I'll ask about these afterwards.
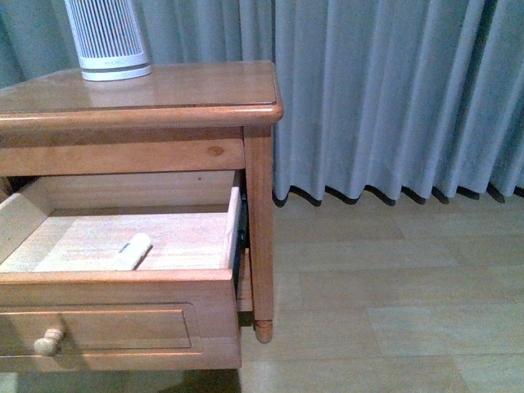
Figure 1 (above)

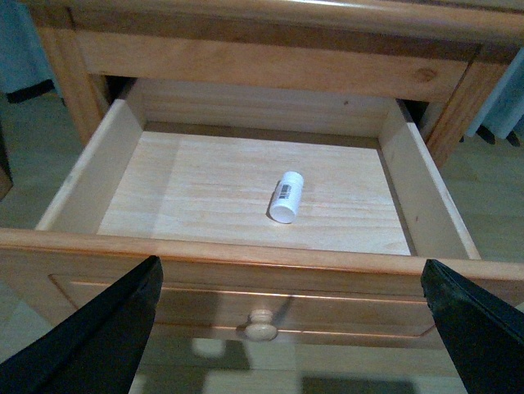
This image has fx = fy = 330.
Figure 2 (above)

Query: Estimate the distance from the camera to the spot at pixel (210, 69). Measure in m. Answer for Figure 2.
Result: Approximately 0.320 m.
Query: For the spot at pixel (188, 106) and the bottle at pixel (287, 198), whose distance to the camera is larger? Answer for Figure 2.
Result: The spot at pixel (188, 106) is deeper.
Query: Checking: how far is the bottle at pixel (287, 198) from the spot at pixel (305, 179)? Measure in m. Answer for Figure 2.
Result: The distance is about 0.069 m.
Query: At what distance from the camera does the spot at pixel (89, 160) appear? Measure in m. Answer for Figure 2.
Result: That's 0.305 m.
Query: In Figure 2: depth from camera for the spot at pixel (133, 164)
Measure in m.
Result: Roughly 0.399 m.
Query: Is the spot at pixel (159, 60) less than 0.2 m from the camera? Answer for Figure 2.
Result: no
